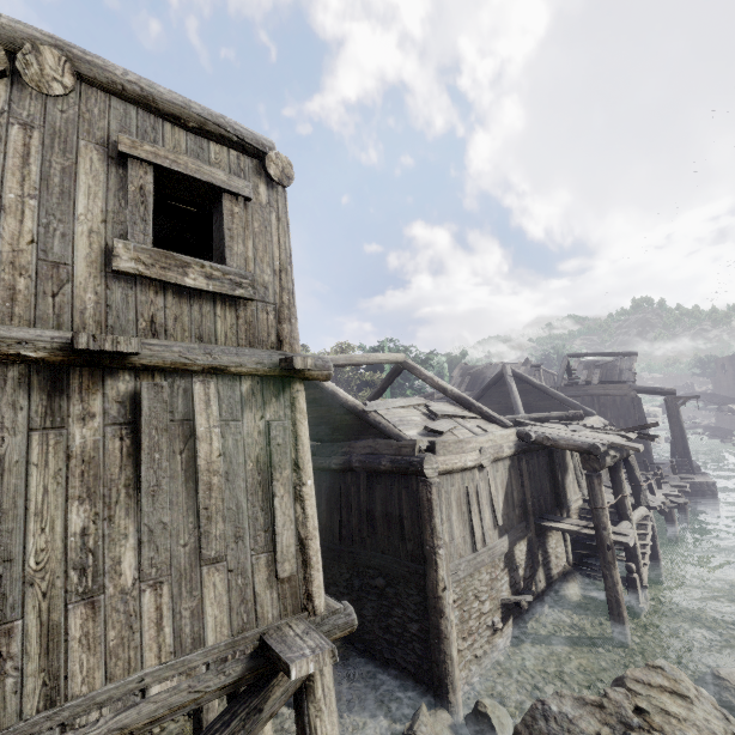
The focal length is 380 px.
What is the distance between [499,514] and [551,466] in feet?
14.1

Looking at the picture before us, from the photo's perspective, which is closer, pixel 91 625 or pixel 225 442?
pixel 91 625

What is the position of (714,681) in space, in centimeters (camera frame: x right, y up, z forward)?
(752, -681, 823)

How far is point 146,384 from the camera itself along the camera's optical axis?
3.42 metres

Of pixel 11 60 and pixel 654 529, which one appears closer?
pixel 11 60

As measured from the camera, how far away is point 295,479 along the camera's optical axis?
168 inches

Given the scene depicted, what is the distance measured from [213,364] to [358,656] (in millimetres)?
9606

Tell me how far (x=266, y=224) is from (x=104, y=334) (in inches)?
86.4

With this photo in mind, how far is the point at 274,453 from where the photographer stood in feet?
13.5

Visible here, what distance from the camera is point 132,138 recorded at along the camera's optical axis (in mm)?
3777

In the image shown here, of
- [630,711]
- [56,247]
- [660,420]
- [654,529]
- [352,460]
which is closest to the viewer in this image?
[56,247]

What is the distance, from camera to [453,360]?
178 feet

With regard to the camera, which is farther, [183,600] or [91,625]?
[183,600]

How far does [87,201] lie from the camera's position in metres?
3.53

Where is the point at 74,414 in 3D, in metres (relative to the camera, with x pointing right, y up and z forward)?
(-2.39, -0.39, 3.15)

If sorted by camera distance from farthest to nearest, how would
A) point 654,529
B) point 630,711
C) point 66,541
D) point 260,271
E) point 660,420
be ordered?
point 660,420 → point 654,529 → point 630,711 → point 260,271 → point 66,541

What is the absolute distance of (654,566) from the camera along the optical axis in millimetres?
13456

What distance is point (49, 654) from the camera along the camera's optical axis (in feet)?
9.19

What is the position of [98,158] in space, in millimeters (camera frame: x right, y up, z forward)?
(-2546, 1980, 3656)

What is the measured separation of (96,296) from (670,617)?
52.2 feet

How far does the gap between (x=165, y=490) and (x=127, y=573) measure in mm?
684

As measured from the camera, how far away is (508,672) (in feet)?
30.4

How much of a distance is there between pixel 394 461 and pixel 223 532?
6.44m
